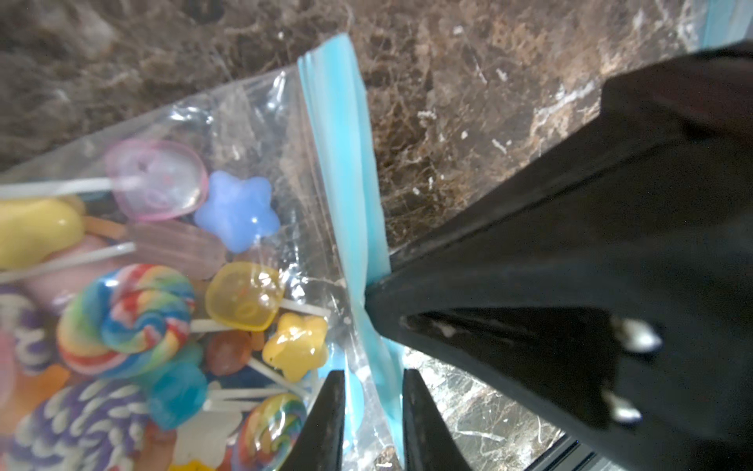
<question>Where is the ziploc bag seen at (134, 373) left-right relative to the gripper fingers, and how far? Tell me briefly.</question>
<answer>Taken left-right from the claw, the ziploc bag seen at (134, 373) is located 61 mm left.</answer>
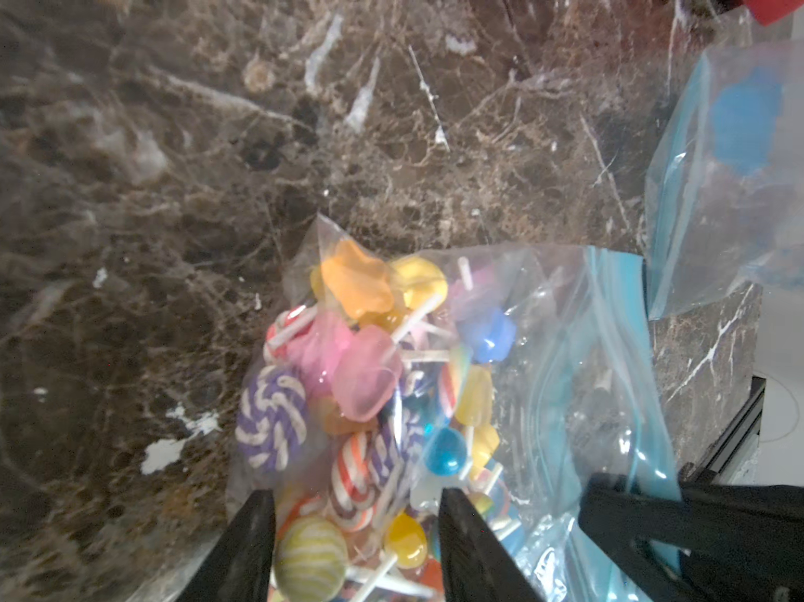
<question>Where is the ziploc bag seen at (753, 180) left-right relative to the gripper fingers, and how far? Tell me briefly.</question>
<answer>Taken left-right from the claw, the ziploc bag seen at (753, 180) is located 230 mm right.</answer>
